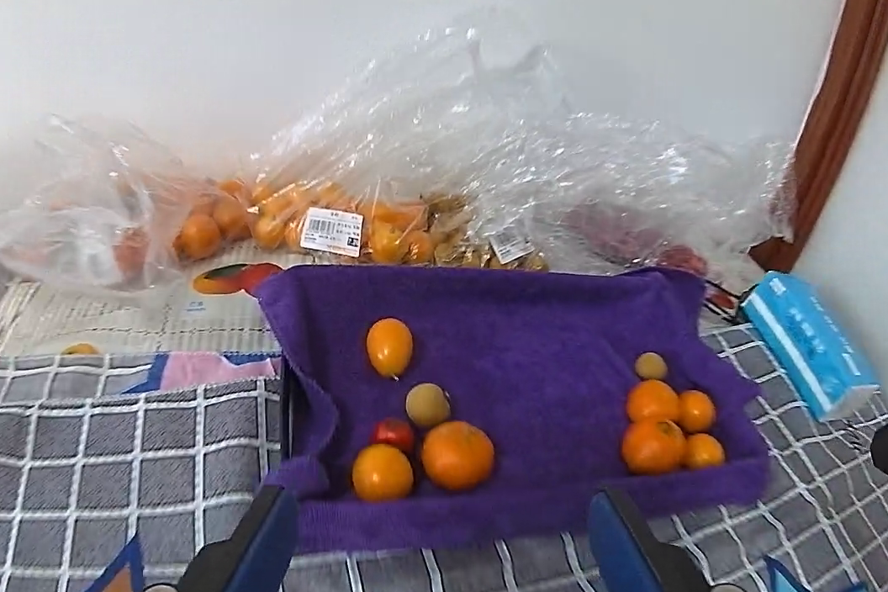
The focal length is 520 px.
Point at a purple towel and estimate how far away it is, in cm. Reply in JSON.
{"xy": [529, 355], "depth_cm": 39.4}
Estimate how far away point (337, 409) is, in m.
0.325
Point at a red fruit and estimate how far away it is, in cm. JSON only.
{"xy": [393, 430], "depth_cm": 29.6}
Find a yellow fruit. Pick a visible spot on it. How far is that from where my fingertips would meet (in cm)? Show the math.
Where the fingertips would meet: at (442, 494), depth ≈ 13.1 cm
Yellow fruit: at (389, 340), depth ≈ 34.4 cm
Ahead = object depth - fingertip depth = 34.4 - 13.1 = 21.3 cm
Right of the fingertips ≈ -3.6 cm
Down from the fingertips ≈ -4.8 cm
Total distance = √(ahead² + right² + down²) = √(21.3² + (-3.6)² + (-4.8)²) = 22.1 cm
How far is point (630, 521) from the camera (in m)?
0.092
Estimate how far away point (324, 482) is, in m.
0.253
